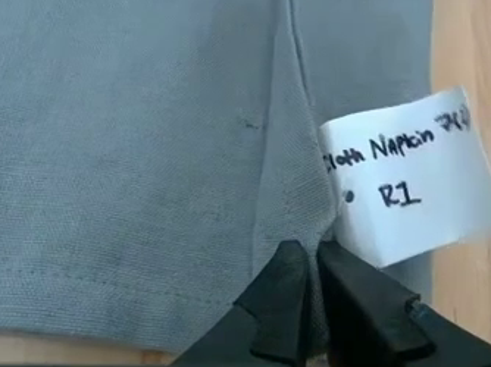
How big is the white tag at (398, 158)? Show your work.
Actual size ≈ 3.6 cm
Edge pixels: (383, 108), (427, 250)
Apparent size = √((427 - 383)² + (250 - 108)²) = 149 px
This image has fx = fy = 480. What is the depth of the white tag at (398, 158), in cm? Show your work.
Depth = focal length · actual size / apparent size = 480 · 3.6 / 149 = 11.6 cm
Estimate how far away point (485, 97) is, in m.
0.174
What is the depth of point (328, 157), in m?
0.117
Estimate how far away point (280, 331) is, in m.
0.065
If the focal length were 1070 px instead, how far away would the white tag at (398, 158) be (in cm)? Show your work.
Depth = focal length · actual size / apparent size = 1070 · 3.6 / 149 = 25.9 cm
